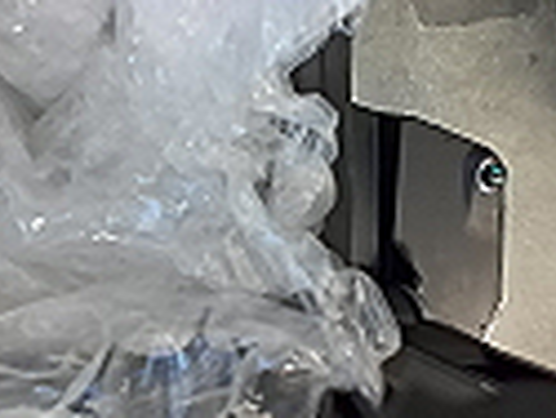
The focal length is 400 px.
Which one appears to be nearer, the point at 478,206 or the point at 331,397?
the point at 331,397

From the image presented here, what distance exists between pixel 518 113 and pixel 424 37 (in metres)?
0.34

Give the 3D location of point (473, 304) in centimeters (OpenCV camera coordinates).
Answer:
(30.3, 14.8, 62.2)

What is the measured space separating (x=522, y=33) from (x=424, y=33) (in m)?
0.30

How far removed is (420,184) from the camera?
1.848ft

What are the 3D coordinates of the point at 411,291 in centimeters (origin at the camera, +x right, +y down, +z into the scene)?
(17.1, 10.6, 51.6)

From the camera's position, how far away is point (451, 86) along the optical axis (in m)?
0.97

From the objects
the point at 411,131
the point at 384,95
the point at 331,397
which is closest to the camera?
the point at 331,397

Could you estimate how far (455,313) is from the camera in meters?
0.61

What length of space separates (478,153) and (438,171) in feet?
0.26

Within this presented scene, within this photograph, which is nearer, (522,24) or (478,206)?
(478,206)

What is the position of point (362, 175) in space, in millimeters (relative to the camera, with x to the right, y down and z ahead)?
(115, -45, 548)

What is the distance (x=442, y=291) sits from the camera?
1.949 ft

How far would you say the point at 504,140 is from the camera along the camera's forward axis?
1.05 metres

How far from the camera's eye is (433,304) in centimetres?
58.9

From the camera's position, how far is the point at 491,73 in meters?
1.01

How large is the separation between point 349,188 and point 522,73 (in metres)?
0.80

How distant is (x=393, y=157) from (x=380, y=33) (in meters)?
0.43

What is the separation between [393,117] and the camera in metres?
0.56

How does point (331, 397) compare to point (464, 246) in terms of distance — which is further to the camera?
point (464, 246)

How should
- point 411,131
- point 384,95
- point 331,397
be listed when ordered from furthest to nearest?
point 384,95 → point 411,131 → point 331,397

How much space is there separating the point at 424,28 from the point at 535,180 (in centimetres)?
53.0

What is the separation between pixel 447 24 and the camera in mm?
929
